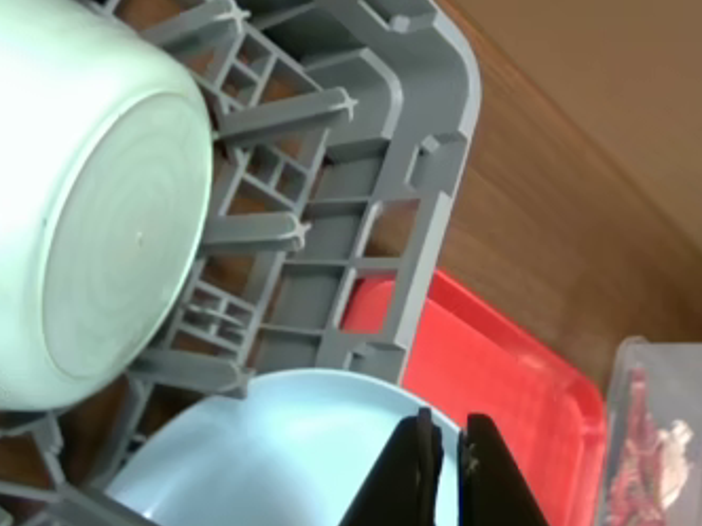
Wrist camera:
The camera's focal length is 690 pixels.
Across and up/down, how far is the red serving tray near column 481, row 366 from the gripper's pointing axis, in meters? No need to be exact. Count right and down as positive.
0.02, 0.22
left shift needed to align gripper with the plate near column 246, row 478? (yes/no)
yes
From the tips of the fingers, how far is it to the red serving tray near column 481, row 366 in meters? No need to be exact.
0.36
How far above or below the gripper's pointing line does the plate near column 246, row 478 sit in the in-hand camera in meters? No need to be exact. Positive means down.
0.12
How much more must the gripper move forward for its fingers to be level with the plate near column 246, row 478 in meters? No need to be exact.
0.11
